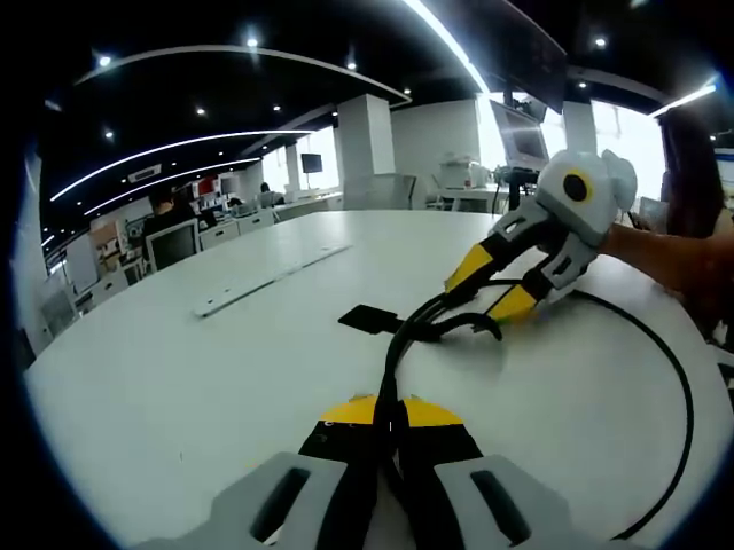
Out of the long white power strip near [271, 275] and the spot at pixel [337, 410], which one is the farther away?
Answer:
the long white power strip near [271, 275]
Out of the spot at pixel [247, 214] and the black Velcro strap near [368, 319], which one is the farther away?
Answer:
the spot at pixel [247, 214]
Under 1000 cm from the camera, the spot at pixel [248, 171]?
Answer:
yes
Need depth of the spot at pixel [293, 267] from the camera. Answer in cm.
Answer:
36.2 cm
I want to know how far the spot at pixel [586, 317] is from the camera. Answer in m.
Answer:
0.166 m
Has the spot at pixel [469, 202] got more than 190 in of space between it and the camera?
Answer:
no
